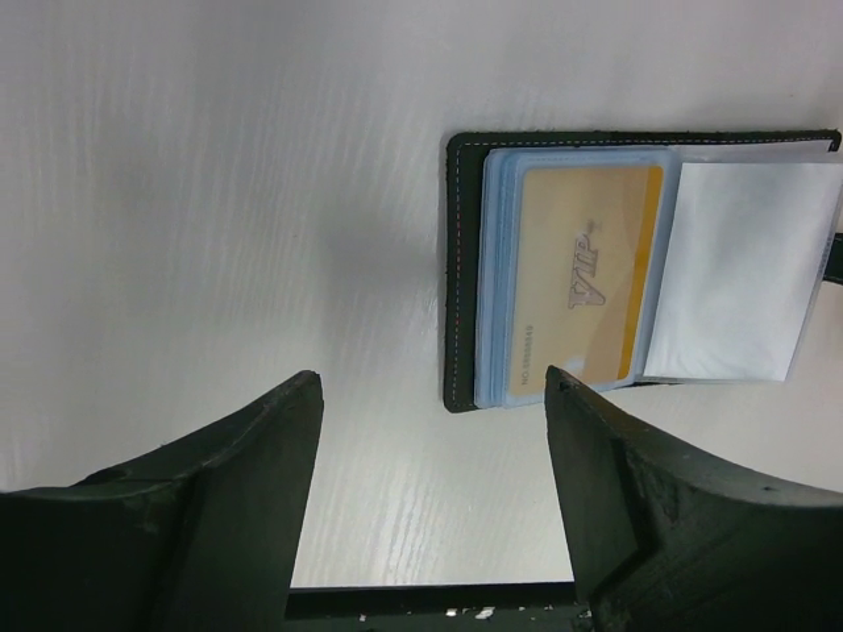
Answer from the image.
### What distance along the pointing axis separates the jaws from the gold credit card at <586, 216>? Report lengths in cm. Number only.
5.9

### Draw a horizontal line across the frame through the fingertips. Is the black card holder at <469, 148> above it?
yes

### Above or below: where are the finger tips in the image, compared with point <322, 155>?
below

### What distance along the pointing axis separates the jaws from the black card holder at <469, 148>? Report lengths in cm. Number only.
6.5

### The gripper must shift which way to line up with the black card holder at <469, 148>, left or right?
right

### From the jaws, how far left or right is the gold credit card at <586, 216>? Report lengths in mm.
right: 53

